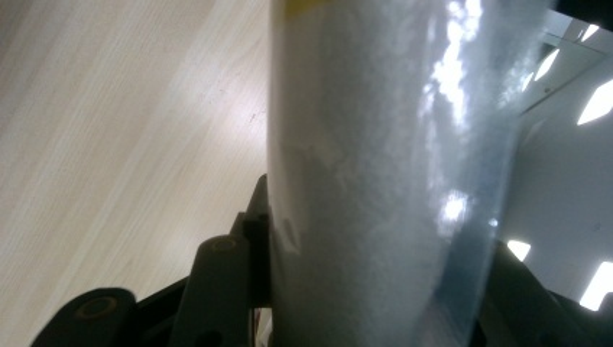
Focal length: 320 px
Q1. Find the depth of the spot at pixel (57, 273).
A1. The range from the camera to the spot at pixel (57, 273) is 22.8 centimeters.

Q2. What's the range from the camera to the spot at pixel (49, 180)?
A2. Looking through the camera, the spot at pixel (49, 180) is about 18.5 centimeters away.

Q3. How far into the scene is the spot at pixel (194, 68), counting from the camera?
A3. Judging by eye, the spot at pixel (194, 68) is 24.4 centimeters from the camera.

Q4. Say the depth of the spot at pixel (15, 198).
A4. The camera is separated from the spot at pixel (15, 198) by 17.3 centimeters.

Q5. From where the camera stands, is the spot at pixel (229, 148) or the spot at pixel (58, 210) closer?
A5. In the depth comparison of the spot at pixel (229, 148) and the spot at pixel (58, 210), the closer one is the spot at pixel (58, 210).

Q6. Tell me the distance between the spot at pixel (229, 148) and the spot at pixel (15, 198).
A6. Measured in 3D, the distance from the spot at pixel (229, 148) to the spot at pixel (15, 198) is 20.3 centimeters.

